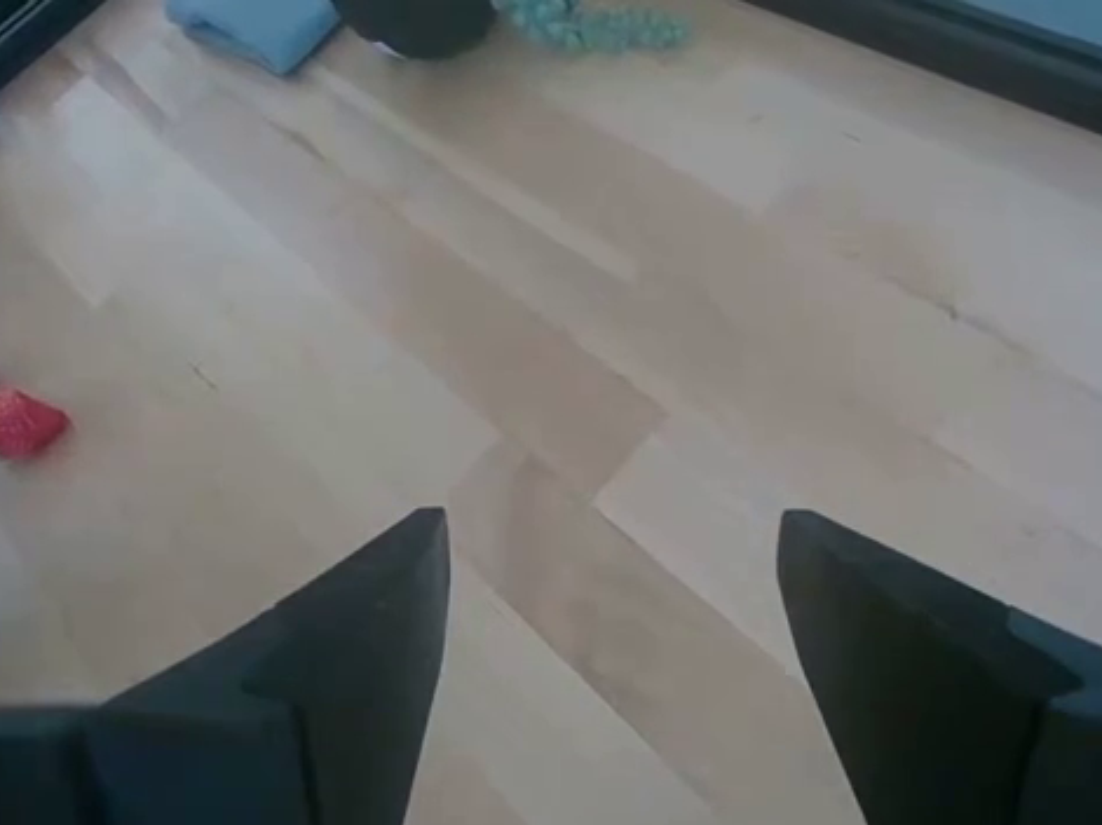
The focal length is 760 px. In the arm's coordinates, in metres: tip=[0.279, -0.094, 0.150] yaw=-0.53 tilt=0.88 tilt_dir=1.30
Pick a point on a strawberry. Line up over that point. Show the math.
Strawberry: at (17, 423)
Spot straight below the gripper: (739, 702)
Offset right in the image ~ -0.320 m
Offset up in the image ~ 0.131 m
Image right, in the arm's axes = (cos(yaw), sin(yaw)) = (cos(-0.53), sin(-0.53)) = (0.863, -0.506)
Image up, in the arm's axes = (-sin(yaw), cos(yaw)) = (0.506, 0.863)
Move = offset right * image right + offset up * image up = -0.320 * (0.863, -0.506) + 0.131 * (0.506, 0.863) = (-0.210, 0.275) m
Target = tip + move = (0.279, -0.094) + (-0.210, 0.275) = (0.069, 0.181) m
Length of the move = sqrt((-0.210)**2 + 0.275**2) = 0.346 m
Lined up to begin with (within 0.02 m)? 0.346 >= 0.02, so no
